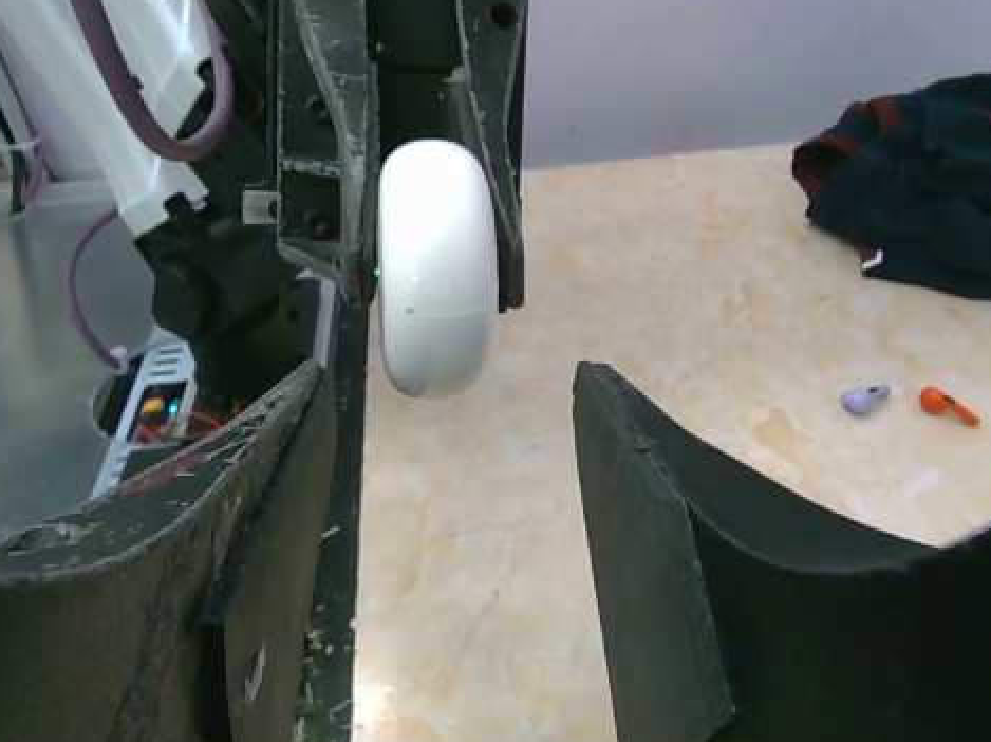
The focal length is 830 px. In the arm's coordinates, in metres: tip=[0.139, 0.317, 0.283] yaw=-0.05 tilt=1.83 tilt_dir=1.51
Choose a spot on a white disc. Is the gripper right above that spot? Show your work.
White disc: pixel (436, 223)
Spot straight below the gripper: (460, 379)
Offset right in the picture ≈ -0.003 m
Offset up in the picture ≈ 0.009 m
Picture right, in the arm's axes = (cos(yaw), sin(yaw)) = (cos(-0.05), sin(-0.05)) = (0.999, -0.050)
Picture up, in the arm's axes = (-sin(yaw), cos(yaw)) = (0.050, 0.999)
Move = offset right · picture right + offset up · picture up = -0.003 · (0.999, -0.050) + 0.009 · (0.050, 0.999) = (-0.003, 0.009) m
Target = tip + move = (0.139, 0.317) + (-0.003, 0.009) = (0.136, 0.326) m
Distance to move = √((-0.003)² + 0.009²) = 0.009 m
Lined up (within 0.02 m)? 0.009 < 0.02, so yes
